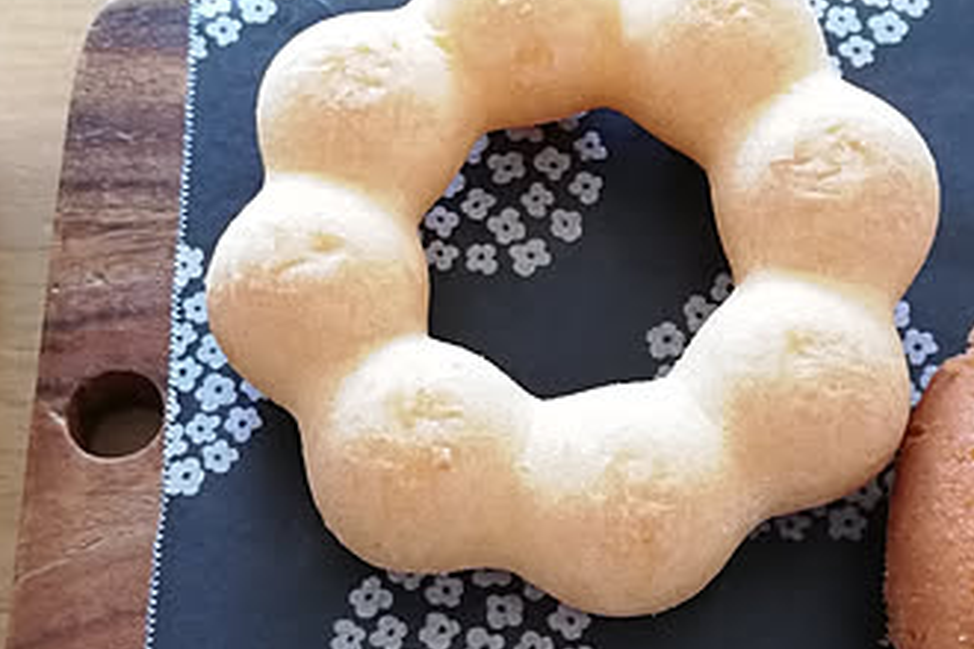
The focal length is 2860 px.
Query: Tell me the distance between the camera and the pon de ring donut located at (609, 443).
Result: around 31.9 centimeters
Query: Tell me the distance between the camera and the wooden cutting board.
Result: around 34.9 centimeters
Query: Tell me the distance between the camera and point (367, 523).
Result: around 32.4 centimeters
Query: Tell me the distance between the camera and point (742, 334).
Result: around 32.5 centimeters
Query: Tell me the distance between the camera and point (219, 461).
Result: around 34.5 centimeters
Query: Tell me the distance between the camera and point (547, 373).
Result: around 34.8 centimeters
